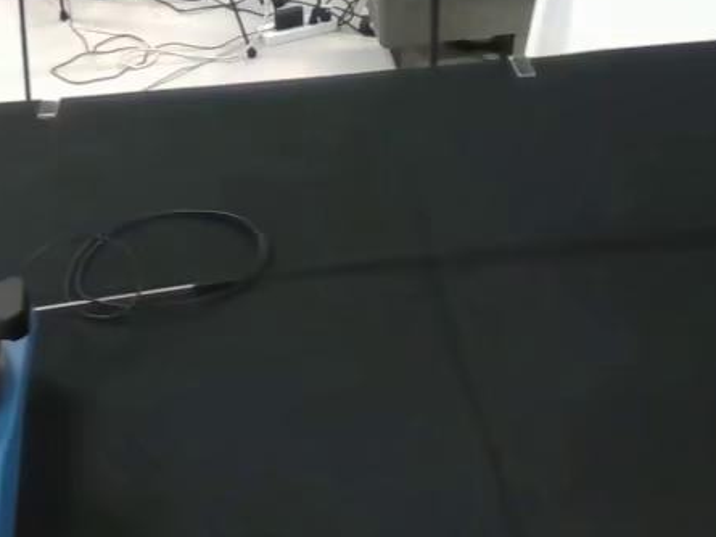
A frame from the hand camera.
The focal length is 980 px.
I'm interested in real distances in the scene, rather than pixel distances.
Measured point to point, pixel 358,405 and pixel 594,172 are 35.2 centimeters apart.
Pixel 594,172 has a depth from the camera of 88.6 centimeters.
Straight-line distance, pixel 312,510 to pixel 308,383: 11.0 centimeters.
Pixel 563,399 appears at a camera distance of 66.9 centimeters.
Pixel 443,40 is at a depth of 229.2 centimeters.
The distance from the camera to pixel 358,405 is 66.4 centimeters.
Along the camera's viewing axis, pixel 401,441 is 63.9 centimeters out.
